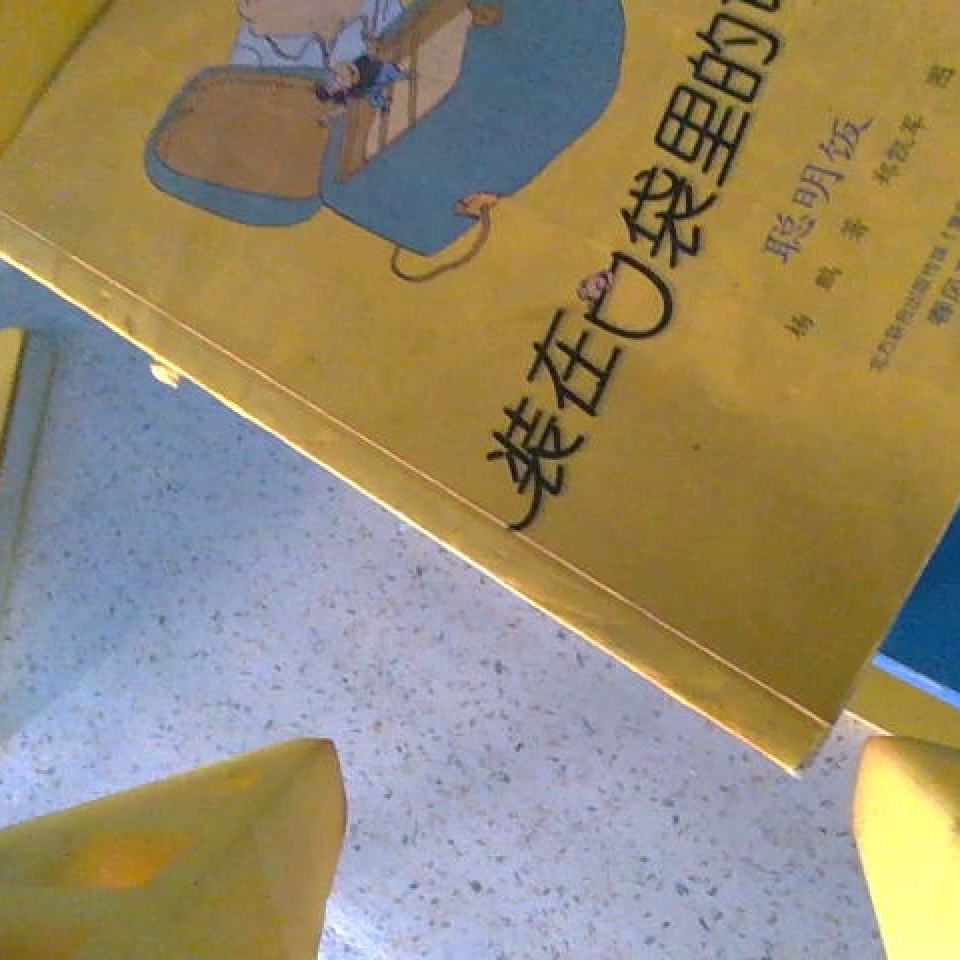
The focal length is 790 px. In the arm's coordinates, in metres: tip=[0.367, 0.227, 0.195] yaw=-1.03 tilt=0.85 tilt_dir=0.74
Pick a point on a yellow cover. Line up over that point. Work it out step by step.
Yellow cover: pixel (669, 301)
Going straight down, the gripper lands at: (717, 785)
Error right in the picture: about 0.011 m (measured parallel to the ground, though from here the point appears left of the landing spot)
Error up in the picture: about 0.069 m
Picture right, in the arm's axes = (cos(yaw), sin(yaw)) = (cos(-1.03), sin(-1.03)) = (0.515, -0.857)
Picture up, in the arm's axes = (-sin(yaw), cos(yaw)) = (0.857, 0.515)
Move = error right * picture right + error up * picture up = 0.011 * (0.515, -0.857) + 0.069 * (0.857, 0.515) = (0.065, 0.026) m
Goal = tip + move = (0.367, 0.227) + (0.065, 0.026) = (0.432, 0.253) m
Distance to move = sqrt(0.065^2 + 0.026^2) = 0.070 m
Lined up to begin with (within 0.02 m)? 0.070 >= 0.02, so no
